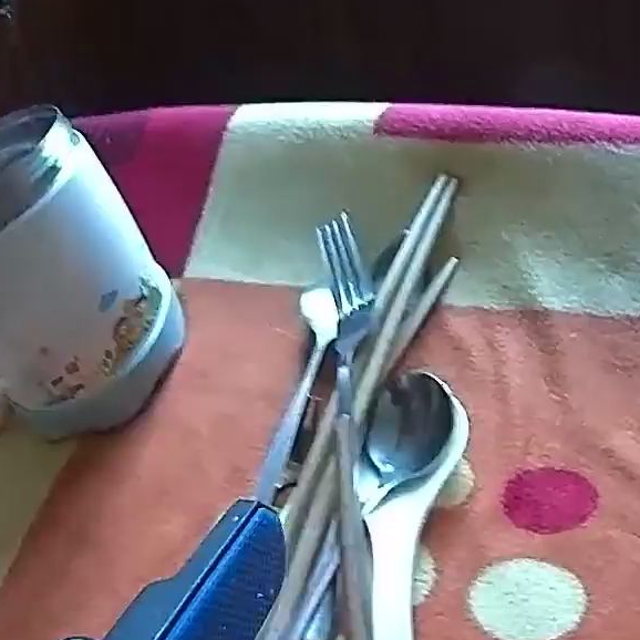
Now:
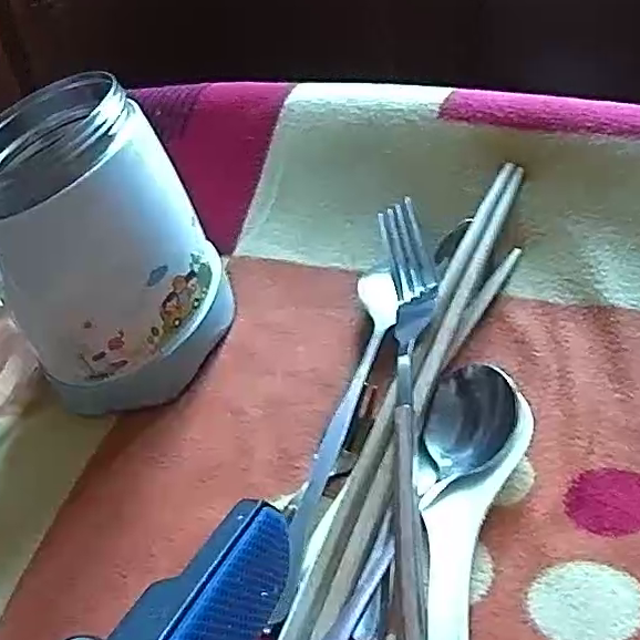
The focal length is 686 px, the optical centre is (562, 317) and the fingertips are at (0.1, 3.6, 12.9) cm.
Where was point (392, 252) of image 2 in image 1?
[331, 267]
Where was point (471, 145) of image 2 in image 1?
[405, 159]
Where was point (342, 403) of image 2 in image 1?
[287, 416]
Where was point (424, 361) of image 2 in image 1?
[363, 372]
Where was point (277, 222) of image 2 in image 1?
[222, 243]
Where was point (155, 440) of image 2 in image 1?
[114, 460]
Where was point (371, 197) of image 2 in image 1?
[310, 215]
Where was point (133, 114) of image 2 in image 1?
[79, 145]
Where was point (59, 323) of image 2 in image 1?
[18, 352]
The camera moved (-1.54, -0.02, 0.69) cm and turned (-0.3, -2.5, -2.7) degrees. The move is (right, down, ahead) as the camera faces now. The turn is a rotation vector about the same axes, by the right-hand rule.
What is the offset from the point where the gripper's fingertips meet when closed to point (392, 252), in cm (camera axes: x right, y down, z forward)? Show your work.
In image 1: (331, 267)
Lens distortion: too large to triangulate
Depth ~ 29.1 cm
Right of the camera ~ -7.4 cm
Down from the camera ~ -2.8 cm
Offset = (right, down, depth) - fingertips = (-7.4, -2.8, 29.1) - (0.1, 3.6, 12.9) = (-7.5, -6.4, 16.2) cm
Between the fingers? no
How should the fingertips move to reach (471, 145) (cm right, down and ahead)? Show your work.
In image 1: (405, 159)
Lens distortion: too large to triangulate
Depth ~ 32.6 cm
Right of the camera ~ -4.5 cm
Down from the camera ~ -8.4 cm
Offset = (right, down, depth) - fingertips = (-4.5, -8.4, 32.6) - (0.1, 3.6, 12.9) = (-4.6, -12.0, 19.7) cm
Between the fingers? no
